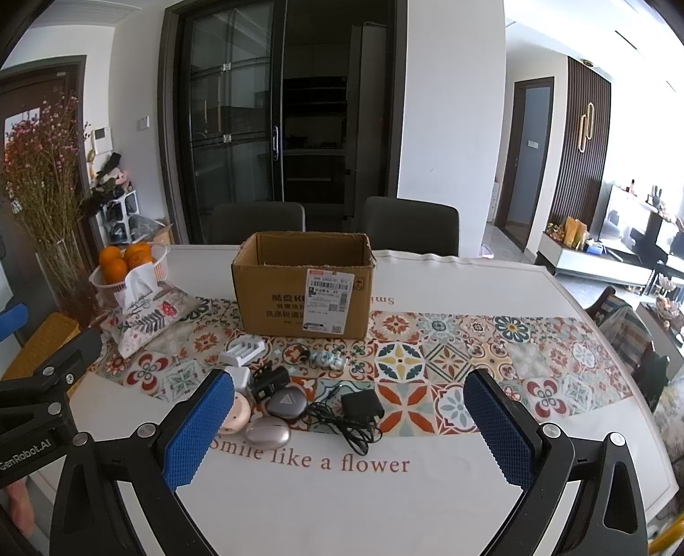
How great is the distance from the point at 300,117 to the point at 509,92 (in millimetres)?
2915

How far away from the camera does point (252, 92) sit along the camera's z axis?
4.519ft

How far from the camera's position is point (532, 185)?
3053 mm

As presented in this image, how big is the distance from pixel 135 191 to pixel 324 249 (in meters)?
1.926

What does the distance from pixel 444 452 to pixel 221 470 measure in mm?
306

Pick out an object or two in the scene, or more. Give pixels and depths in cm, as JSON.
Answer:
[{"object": "silver case", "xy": [268, 431], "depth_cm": 31.6}]

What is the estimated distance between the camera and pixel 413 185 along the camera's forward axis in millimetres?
1525

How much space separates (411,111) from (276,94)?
798 millimetres

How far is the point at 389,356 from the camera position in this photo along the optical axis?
0.474 meters

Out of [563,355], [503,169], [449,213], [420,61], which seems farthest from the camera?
[503,169]

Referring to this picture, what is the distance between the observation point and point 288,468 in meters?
0.295

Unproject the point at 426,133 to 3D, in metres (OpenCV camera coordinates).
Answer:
(0.470, -0.819, 1.358)

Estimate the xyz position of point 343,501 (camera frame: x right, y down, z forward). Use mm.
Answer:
(0, 271, 257)

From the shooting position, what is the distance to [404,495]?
0.853 ft

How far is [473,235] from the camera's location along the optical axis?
165.3 centimetres

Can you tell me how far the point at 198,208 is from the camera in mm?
1792

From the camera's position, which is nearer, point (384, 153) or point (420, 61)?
point (420, 61)

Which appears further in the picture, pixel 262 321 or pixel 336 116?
pixel 336 116
